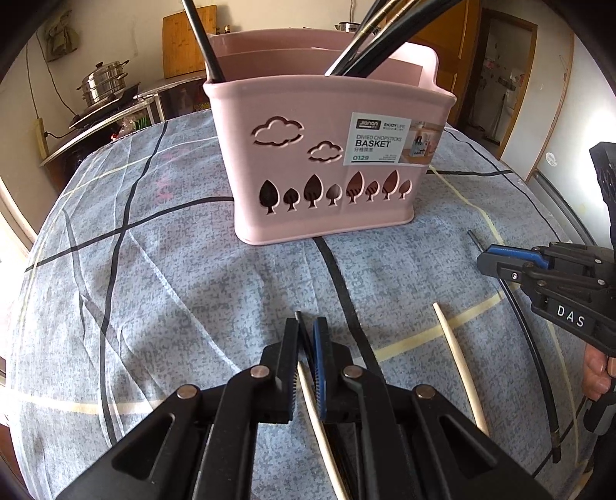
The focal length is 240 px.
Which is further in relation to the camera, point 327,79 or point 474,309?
point 474,309

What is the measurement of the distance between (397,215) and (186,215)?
16.8 centimetres

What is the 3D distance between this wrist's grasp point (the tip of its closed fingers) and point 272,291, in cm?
2.7

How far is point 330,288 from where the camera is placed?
0.14 metres

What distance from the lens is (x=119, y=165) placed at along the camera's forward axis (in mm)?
245

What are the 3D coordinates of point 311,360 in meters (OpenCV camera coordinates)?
(0.003, 0.048, 0.112)

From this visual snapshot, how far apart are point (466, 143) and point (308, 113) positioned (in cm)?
37.3

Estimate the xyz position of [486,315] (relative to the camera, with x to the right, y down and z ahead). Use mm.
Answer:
(126, 35, 127)

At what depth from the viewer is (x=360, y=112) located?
0.328ft

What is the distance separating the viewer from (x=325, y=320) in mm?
116

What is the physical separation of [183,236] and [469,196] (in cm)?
27.8

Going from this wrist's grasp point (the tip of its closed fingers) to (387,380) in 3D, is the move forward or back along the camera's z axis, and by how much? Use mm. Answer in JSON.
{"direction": "back", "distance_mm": 22}

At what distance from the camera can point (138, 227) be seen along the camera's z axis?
166mm

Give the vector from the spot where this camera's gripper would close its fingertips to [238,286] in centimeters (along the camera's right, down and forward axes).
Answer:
(-3.9, -2.2, 0.6)

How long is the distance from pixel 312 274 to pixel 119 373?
5.40 inches

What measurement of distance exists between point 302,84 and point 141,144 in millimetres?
344

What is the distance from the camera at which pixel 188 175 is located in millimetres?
206

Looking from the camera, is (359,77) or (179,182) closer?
(359,77)

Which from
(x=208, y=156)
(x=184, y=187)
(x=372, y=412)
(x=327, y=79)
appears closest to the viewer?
(x=372, y=412)

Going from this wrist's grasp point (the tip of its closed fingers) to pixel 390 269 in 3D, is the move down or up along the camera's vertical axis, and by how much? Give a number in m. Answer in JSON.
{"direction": "up", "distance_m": 0.031}

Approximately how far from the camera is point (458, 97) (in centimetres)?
110.4

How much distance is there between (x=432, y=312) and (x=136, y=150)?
419 millimetres

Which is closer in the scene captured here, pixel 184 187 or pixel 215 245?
pixel 215 245

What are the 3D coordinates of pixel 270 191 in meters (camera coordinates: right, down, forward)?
(-0.020, -0.043, 0.135)

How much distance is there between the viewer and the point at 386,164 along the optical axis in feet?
0.43

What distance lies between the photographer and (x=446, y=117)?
107 mm

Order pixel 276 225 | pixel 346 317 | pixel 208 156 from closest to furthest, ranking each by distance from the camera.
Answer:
pixel 346 317 → pixel 276 225 → pixel 208 156
